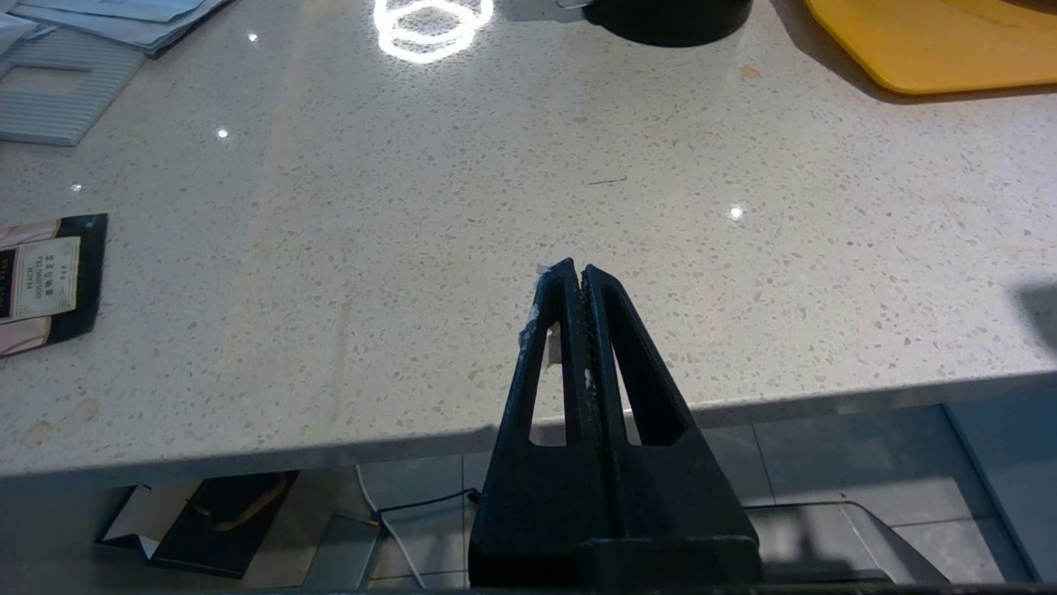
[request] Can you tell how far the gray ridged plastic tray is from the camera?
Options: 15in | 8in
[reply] 15in
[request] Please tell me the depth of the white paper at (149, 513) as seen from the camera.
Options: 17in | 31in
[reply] 31in
